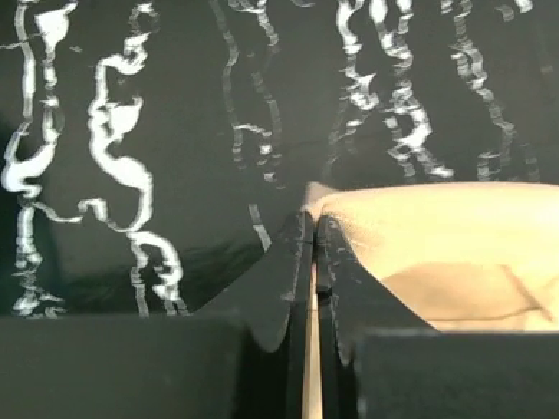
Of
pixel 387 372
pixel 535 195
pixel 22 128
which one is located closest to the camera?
pixel 387 372

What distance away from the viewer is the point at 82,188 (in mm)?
261

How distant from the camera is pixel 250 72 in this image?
10.81 inches

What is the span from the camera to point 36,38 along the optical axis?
0.279 metres

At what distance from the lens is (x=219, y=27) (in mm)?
280

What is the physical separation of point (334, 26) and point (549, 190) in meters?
0.133

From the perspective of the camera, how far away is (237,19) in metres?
0.281

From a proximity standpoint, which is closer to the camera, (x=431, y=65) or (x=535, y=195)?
(x=535, y=195)

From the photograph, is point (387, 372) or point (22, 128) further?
point (22, 128)

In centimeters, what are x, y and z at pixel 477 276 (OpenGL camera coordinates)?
(8.9, -3.0, -24.7)

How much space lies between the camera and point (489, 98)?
0.891 ft

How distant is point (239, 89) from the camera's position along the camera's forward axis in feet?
0.894

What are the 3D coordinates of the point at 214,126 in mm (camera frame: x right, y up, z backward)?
(-30, 40, -268)

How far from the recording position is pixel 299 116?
269mm

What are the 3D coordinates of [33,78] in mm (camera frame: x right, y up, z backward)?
(-118, 64, -274)

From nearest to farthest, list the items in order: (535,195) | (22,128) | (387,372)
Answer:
1. (387,372)
2. (535,195)
3. (22,128)

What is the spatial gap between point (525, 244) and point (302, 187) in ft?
0.339

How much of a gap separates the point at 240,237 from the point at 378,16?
135 mm

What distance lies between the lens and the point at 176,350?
34 mm

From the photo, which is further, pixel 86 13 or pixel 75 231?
pixel 86 13

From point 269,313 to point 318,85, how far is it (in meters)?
0.203

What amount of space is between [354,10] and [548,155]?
12.3 cm

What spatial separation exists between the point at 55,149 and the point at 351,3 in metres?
0.163
